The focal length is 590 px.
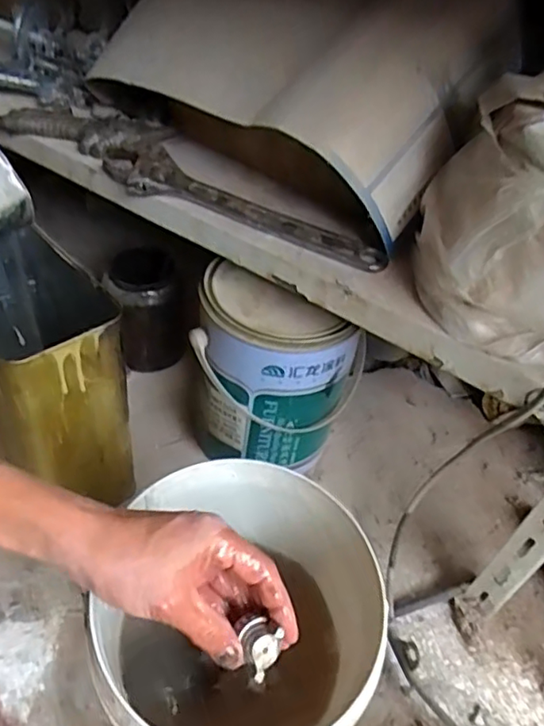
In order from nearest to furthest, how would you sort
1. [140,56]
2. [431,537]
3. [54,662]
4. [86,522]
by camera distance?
[86,522]
[54,662]
[140,56]
[431,537]

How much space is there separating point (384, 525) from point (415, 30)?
1.547 ft

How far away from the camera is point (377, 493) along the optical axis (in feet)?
2.224

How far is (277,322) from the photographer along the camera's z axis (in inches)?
21.34

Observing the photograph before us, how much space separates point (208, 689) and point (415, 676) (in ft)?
0.627

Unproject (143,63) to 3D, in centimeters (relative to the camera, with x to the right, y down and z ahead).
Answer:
(-12.5, -29.2, 57.1)

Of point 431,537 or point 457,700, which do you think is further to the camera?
point 431,537

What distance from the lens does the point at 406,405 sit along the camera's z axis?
0.761 meters

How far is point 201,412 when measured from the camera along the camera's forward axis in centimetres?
71.3

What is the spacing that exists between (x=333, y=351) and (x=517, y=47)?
0.961ft

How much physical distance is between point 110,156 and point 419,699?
1.912 ft

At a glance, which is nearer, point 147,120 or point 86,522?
point 86,522

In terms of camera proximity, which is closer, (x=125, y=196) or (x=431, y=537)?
(x=125, y=196)

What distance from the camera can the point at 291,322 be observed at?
1.804 feet

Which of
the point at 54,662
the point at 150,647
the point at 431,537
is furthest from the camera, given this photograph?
the point at 431,537

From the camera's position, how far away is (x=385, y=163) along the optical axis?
46.9 centimetres

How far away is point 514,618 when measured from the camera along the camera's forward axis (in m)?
0.595

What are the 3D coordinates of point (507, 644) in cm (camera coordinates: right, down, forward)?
(22.7, 27.2, 58.0)

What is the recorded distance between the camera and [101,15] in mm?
697

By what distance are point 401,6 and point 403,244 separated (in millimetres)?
196

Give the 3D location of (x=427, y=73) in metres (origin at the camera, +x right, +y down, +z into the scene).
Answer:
(0.123, -0.229, 0.472)

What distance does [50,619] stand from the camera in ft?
1.769

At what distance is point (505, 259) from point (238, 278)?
257mm
